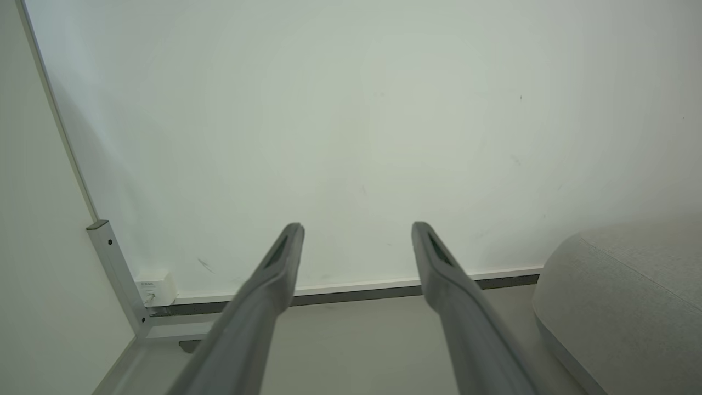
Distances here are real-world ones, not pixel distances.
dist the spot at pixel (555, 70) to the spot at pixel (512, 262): 56.2 centimeters
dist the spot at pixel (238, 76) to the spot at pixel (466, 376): 69.2 centimeters
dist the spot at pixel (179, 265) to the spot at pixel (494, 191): 92.8 centimeters
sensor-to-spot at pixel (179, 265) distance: 76.0 centimeters
